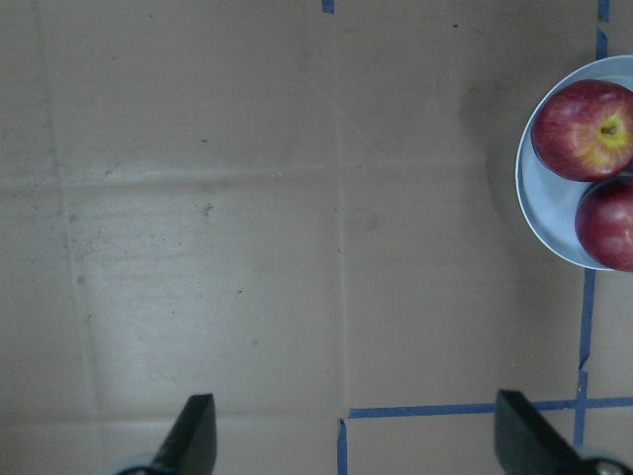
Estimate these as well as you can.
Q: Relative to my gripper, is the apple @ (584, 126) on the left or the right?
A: right
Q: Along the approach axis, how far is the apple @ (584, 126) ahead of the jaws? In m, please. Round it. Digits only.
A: 0.19
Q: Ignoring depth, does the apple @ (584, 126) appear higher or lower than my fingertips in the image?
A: higher
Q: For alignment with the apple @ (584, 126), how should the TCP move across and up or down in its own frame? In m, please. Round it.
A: right by 0.18, then up by 0.12
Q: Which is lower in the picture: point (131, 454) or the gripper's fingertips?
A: point (131, 454)
